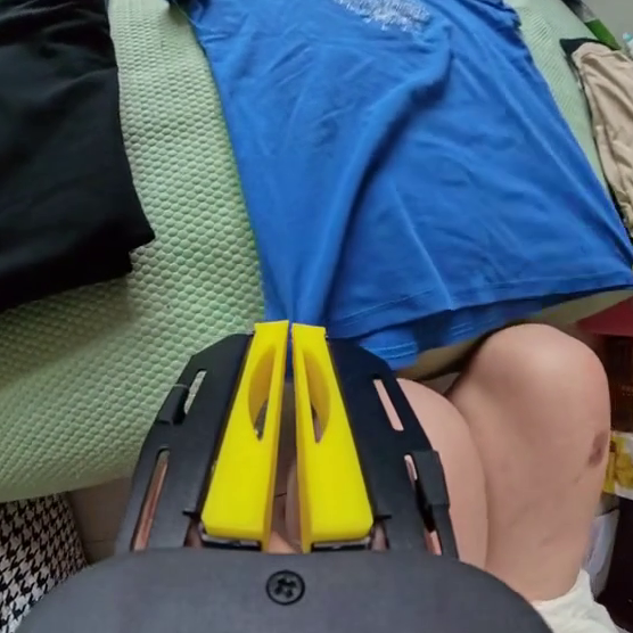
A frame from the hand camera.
range offset pixel (52,453) behind pixel (252,363)	7.5 cm.
true distance pixel (52,453) to pixel (236,123)	28.8 cm.
depth at pixel (115,402)	19.1 cm.
pixel (243,199) depth (from camera)	21.6 cm.
pixel (301,64) z-depth	21.7 cm.
pixel (208,216) z-depth	21.0 cm.
3D distance between pixel (208,216) and pixel (243,199)	2.7 cm.
